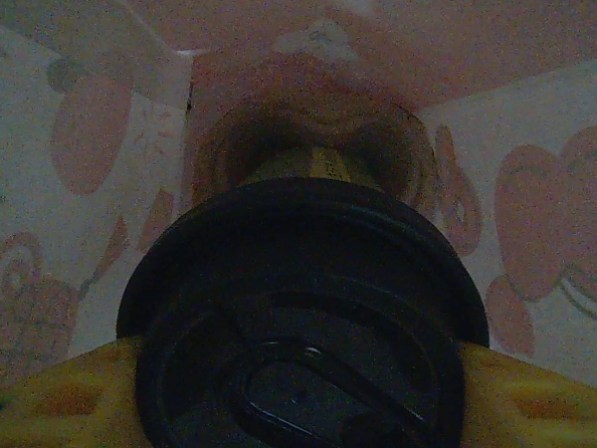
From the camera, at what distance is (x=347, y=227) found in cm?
8.2

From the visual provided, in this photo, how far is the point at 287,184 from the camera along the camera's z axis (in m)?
0.080

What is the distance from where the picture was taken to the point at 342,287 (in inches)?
2.78

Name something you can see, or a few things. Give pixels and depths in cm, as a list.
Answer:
- takeout coffee (304, 279): 7.0 cm

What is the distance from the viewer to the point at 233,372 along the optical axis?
8.0 centimetres

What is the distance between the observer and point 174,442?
7.4 centimetres

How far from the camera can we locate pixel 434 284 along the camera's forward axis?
8.7 centimetres

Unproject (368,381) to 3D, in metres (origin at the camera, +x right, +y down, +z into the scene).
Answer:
(0.014, 0.032, 0.080)

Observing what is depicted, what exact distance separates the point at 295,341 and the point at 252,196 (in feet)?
0.098

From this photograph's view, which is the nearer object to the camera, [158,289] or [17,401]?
[17,401]

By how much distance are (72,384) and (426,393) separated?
6.5 centimetres

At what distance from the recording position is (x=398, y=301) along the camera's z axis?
0.071 m

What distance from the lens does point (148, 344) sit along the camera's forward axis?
0.075 meters

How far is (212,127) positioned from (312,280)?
12.7 cm

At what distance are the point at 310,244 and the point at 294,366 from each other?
0.025 meters

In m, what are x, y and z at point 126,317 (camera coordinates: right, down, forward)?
(-0.039, 0.021, 0.089)
